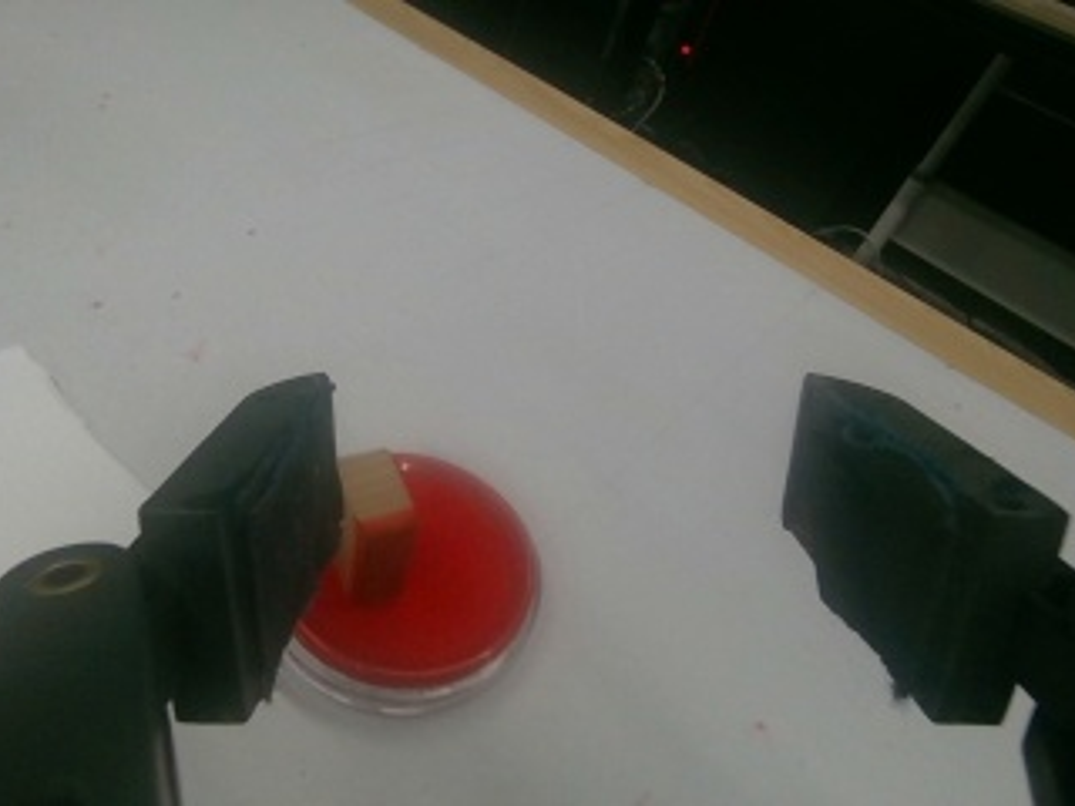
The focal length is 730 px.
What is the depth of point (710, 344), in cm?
34.4
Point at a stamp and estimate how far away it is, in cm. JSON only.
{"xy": [384, 518], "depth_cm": 17.6}
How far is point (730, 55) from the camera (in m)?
1.660
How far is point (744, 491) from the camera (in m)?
0.281
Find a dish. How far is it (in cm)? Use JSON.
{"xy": [475, 596], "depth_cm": 20.6}
